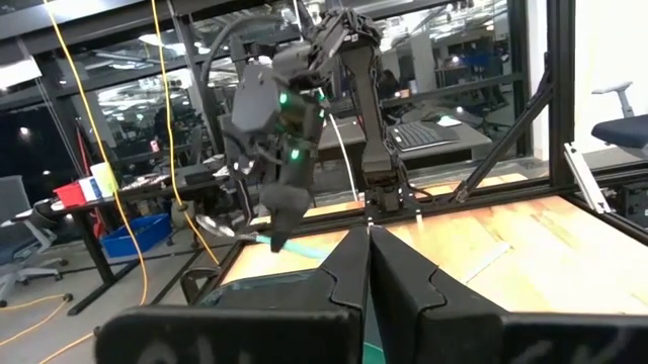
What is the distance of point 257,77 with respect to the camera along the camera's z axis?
0.397 m

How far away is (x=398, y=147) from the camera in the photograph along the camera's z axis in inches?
44.20

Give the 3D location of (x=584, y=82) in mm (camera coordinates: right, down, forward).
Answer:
(2087, -833, 2619)

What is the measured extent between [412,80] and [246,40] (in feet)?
8.978

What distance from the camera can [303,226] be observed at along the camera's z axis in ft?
2.675

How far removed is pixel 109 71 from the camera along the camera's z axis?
354.2cm

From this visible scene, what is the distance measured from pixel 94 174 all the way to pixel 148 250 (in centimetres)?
131.9

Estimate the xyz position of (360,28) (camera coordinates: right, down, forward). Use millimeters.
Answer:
(60, -276, 574)

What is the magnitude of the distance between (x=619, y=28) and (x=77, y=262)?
5.177 m

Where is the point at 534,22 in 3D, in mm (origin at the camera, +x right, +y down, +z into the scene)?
(2013, -1580, 3145)

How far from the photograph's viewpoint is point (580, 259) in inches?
19.48

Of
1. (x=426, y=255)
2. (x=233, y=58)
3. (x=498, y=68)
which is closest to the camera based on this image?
(x=426, y=255)

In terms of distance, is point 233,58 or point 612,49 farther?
point 612,49

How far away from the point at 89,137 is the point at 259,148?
397.4 centimetres

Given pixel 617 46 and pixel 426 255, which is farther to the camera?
pixel 617 46

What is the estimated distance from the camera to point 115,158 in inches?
143.01

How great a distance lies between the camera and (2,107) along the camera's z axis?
11.272ft

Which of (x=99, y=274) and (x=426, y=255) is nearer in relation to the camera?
(x=426, y=255)

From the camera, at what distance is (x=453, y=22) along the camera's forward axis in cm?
339.5

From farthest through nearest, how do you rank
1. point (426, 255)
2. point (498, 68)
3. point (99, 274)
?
point (498, 68)
point (99, 274)
point (426, 255)

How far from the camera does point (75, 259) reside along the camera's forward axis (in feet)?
10.958

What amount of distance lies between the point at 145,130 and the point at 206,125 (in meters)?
0.718

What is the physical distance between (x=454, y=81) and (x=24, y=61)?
4408mm
